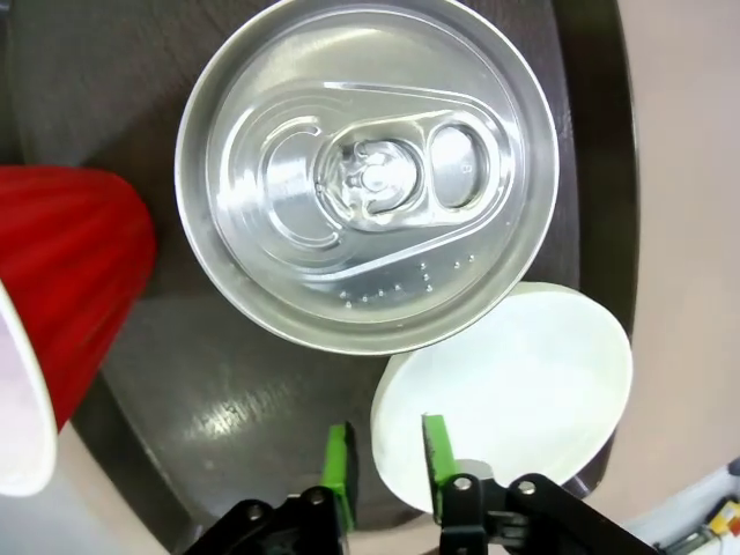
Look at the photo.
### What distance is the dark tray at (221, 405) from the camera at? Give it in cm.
About 20.0 centimeters from the camera.

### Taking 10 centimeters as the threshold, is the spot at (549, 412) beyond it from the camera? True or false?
true

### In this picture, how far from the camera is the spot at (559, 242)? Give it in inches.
The camera is 7.7 inches from the spot at (559, 242).

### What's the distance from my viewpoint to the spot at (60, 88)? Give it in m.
About 0.128 meters from the camera.

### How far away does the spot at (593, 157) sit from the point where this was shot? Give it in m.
About 0.181 meters.

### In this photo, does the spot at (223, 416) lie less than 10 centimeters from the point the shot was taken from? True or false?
false

